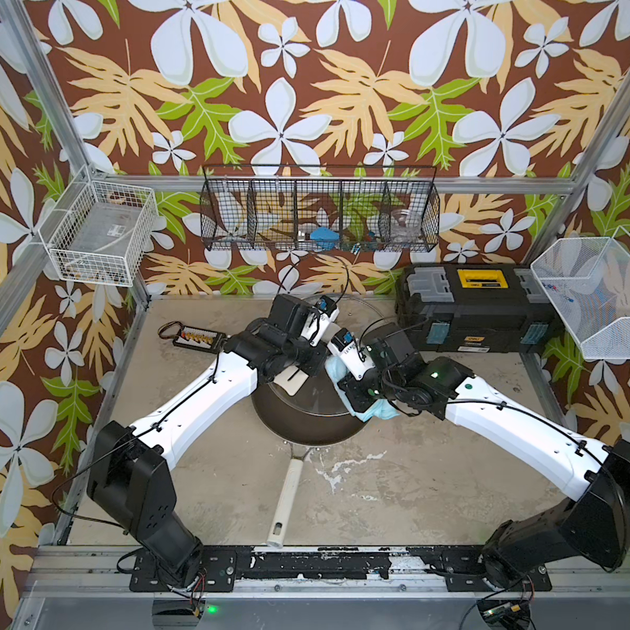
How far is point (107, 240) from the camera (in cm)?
85.6
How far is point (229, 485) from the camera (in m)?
0.865
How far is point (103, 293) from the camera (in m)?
1.049
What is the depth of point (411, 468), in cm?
89.4
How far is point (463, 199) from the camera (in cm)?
100.3
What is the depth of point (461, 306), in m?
0.963
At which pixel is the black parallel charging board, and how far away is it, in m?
(190, 337), 1.109 m
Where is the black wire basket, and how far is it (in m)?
(297, 207), 0.988 m
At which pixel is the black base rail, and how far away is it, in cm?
(238, 567), 75.6 cm
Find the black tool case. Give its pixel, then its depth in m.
(504, 307), 0.973 m
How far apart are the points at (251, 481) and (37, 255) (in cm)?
63.6
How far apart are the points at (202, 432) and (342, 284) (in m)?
0.820
